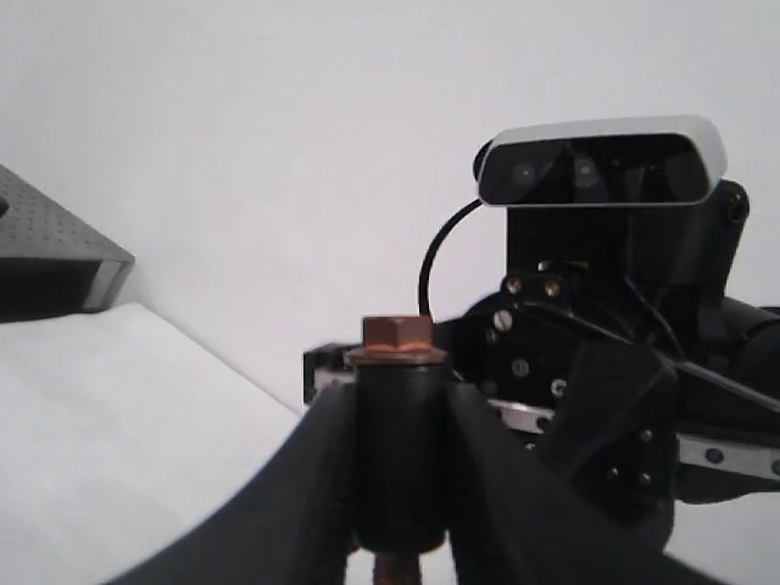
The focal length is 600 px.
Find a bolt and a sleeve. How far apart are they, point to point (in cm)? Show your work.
Bolt: pixel (396, 336), depth ≈ 11.2 cm
Sleeve: pixel (396, 427), depth ≈ 10.3 cm
Offset in the image plane ≈ 1.4 cm
Depth offset = 11.2 - 10.3 = 0.9 cm
Distance = √(offset in the image plane² + depth offset²) = √(1.4² + 0.9²) = 1.7 cm
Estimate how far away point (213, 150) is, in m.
0.814
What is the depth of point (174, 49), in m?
0.818
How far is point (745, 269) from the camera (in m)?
0.670
